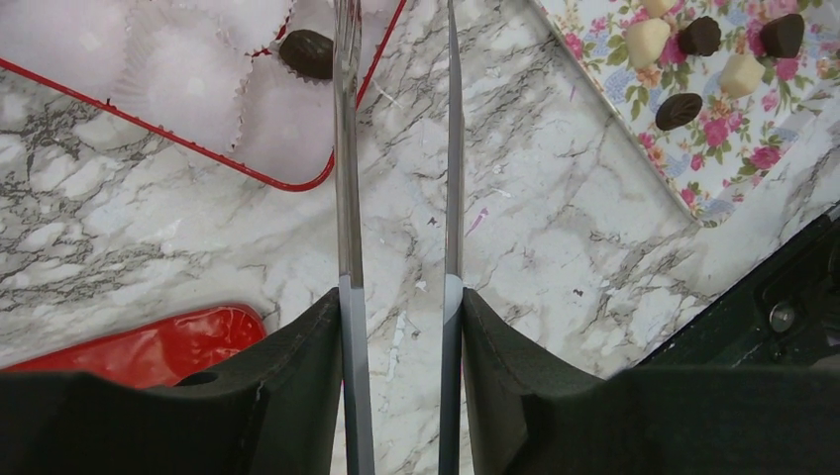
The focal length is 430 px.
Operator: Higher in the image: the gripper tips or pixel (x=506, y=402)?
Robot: the gripper tips
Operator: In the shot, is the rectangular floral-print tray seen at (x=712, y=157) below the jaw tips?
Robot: no
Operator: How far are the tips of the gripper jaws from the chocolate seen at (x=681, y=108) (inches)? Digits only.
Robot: 11.8
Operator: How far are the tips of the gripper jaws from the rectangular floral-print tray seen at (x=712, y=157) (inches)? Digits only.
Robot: 13.4
